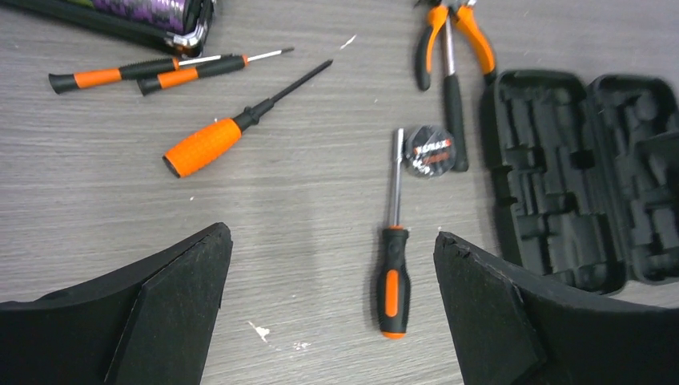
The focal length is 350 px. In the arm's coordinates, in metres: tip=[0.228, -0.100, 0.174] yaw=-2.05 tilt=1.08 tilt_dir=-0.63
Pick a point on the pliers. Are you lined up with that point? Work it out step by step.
Pliers: pixel (465, 23)
Spot straight below the gripper: (282, 248)
Gap right in the picture ~ 0.191 m
Gap up in the picture ~ 0.247 m
Picture right, in the arm's axes = (cos(yaw), sin(yaw)) = (cos(-2.05), sin(-2.05)) = (-0.461, -0.887)
Picture up, in the arm's axes = (-sin(yaw), cos(yaw)) = (0.887, -0.461)
Move = gap right * picture right + gap up * picture up = 0.191 * (-0.461, -0.887) + 0.247 * (0.887, -0.461) = (0.131, -0.283) m
Goal = tip + move = (0.228, -0.100) + (0.131, -0.283) = (0.359, -0.383) m
Distance to move = sqrt(0.131**2 + (-0.283)**2) = 0.312 m
Lined up (within 0.02 m)? 0.312 >= 0.02, so no
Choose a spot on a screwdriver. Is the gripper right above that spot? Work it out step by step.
Screwdriver: pixel (232, 63)
Spot straight below the gripper: (282, 248)
Gap right in the picture ~ -0.052 m
Gap up in the picture ~ 0.163 m
Picture right, in the arm's axes = (cos(yaw), sin(yaw)) = (cos(-2.05), sin(-2.05)) = (-0.461, -0.887)
Picture up, in the arm's axes = (-sin(yaw), cos(yaw)) = (0.887, -0.461)
Move = gap right * picture right + gap up * picture up = -0.052 * (-0.461, -0.887) + 0.163 * (0.887, -0.461) = (0.169, -0.029) m
Goal = tip + move = (0.228, -0.100) + (0.169, -0.029) = (0.397, -0.129) m
Distance to move = sqrt(0.169**2 + (-0.029)**2) = 0.171 m
Lined up (within 0.02 m)? 0.171 >= 0.02, so no
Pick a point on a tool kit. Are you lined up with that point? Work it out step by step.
Tool kit: pixel (580, 142)
Spot straight below the gripper: (282, 248)
Gap right in the picture ~ 0.346 m
Gap up in the picture ~ 0.127 m
Picture right, in the arm's axes = (cos(yaw), sin(yaw)) = (cos(-2.05), sin(-2.05)) = (-0.461, -0.887)
Picture up, in the arm's axes = (-sin(yaw), cos(yaw)) = (0.887, -0.461)
Move = gap right * picture right + gap up * picture up = 0.346 * (-0.461, -0.887) + 0.127 * (0.887, -0.461) = (-0.047, -0.365) m
Goal = tip + move = (0.228, -0.100) + (-0.047, -0.365) = (0.181, -0.465) m
Distance to move = sqrt((-0.047)**2 + (-0.365)**2) = 0.368 m
Lined up (within 0.02 m)? 0.368 >= 0.02, so no
